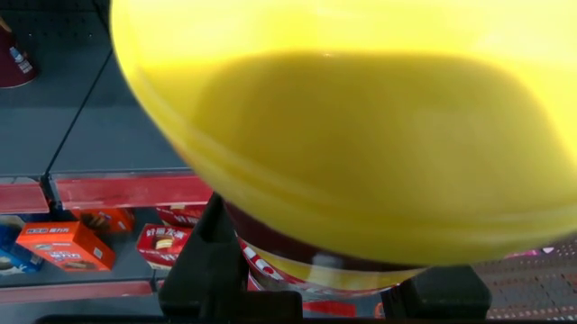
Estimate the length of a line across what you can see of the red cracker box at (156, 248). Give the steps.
True size ≈ 9.3 cm
Edge pixels: (149, 263), (170, 225)
Size in pixels = √((170 − 149)² + (263 − 225)²) = 43 px
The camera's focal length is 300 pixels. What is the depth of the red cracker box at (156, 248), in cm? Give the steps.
Distance = focal length × true size / size in pixels = 300 × 9.3 / 43 = 64.9 cm
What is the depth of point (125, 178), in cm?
36.0
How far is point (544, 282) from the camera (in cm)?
46.2
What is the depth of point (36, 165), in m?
0.362
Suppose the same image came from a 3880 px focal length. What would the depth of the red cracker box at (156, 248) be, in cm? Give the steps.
Distance = focal length × true size / size in pixels = 3880 × 9.3 / 43 = 839.2 cm
